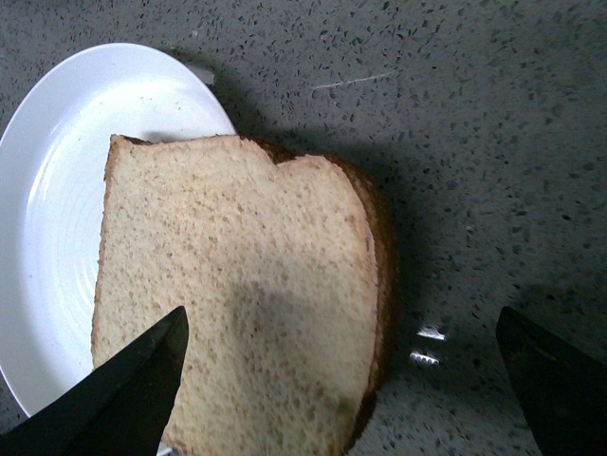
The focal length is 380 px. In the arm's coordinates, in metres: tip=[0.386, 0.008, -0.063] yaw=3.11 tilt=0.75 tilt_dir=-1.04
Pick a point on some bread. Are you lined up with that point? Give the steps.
Bread: pixel (268, 241)
Going straight down, the gripper lands at: (333, 317)
Offset right in the image ~ -0.019 m
Offset up in the image ~ 0.019 m
Image right, in the arm's axes = (cos(yaw), sin(yaw)) = (cos(3.11), sin(3.11)) = (-1.000, 0.032)
Image up, in the arm's axes = (-sin(yaw), cos(yaw)) = (-0.032, -1.000)
Move = offset right * image right + offset up * image up = -0.019 * (-1.000, 0.032) + 0.019 * (-0.032, -1.000) = (0.018, -0.020) m
New position = tip + move = (0.386, 0.008) + (0.018, -0.020) = (0.404, -0.012) m
Length of the move = sqrt(0.018**2 + (-0.020)**2) = 0.027 m
Lined up (within 0.02 m)? 0.027 >= 0.02, so no
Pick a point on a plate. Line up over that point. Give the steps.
Plate: pixel (119, 87)
Going straight down, the gripper lands at: (333, 317)
Offset right in the image ~ -0.117 m
Offset up in the image ~ 0.095 m
Image right, in the arm's axes = (cos(yaw), sin(yaw)) = (cos(3.11), sin(3.11)) = (-1.000, 0.032)
Image up, in the arm's axes = (-sin(yaw), cos(yaw)) = (-0.032, -1.000)
Move = offset right * image right + offset up * image up = -0.117 * (-1.000, 0.032) + 0.095 * (-0.032, -1.000) = (0.114, -0.099) m
New position = tip + move = (0.386, 0.008) + (0.114, -0.099) = (0.500, -0.091) m
Length of the move = sqrt(0.114**2 + (-0.099)**2) = 0.151 m
Lined up before the move (within 0.02 m)? 0.151 >= 0.02, so no
